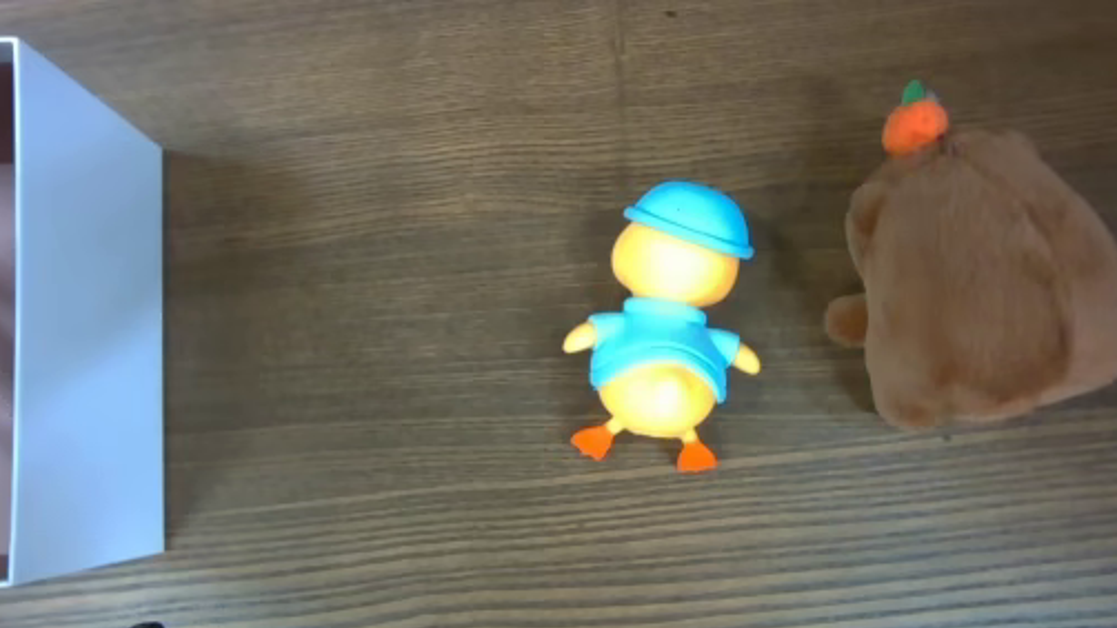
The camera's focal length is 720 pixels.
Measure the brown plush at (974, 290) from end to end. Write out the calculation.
True size ≈ 10.7 cm
Edge pixels: (914, 151), (1027, 411)
Size in pixels = √((1027 - 914)² + (411 - 151)²) = 283 px
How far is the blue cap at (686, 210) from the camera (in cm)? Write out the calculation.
True size ≈ 4.3 cm
Edge pixels: (644, 196), (747, 231)
Size in pixels = √((747 - 644)² + (231 - 196)²) = 109 px
Depth = focal length · true size / size in pixels = 720 · 4.3 / 109 = 28.4 cm
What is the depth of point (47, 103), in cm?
26.0
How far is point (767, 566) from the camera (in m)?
0.312
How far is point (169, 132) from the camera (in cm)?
34.0
